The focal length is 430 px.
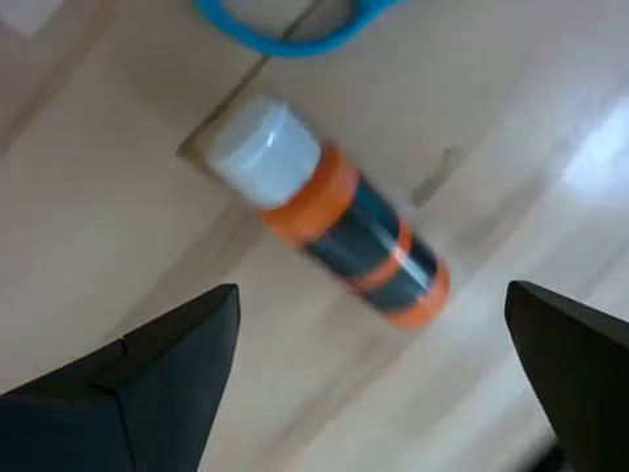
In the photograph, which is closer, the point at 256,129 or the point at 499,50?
the point at 256,129

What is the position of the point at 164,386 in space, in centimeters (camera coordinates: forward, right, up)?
(7.2, -2.5, -2.5)

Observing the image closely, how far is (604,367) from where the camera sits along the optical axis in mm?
70

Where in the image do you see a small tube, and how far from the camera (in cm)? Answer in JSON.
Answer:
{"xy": [326, 228], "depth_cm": 13.1}

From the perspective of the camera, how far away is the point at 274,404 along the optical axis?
20.2 cm

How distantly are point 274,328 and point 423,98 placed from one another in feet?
0.360

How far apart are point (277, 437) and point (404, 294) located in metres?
0.112

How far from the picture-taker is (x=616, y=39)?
174 millimetres

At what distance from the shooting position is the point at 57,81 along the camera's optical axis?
0.386 feet

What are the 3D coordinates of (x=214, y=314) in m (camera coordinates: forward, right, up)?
(0.090, -0.021, -0.016)

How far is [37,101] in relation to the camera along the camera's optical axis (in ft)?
0.388

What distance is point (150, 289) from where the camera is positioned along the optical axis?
0.506 ft

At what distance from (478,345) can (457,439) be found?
0.270 feet

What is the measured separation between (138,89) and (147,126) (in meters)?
0.011

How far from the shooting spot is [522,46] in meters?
0.160

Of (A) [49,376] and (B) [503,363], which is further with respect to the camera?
(B) [503,363]

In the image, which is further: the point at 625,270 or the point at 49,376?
the point at 625,270

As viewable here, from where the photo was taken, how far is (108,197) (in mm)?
135
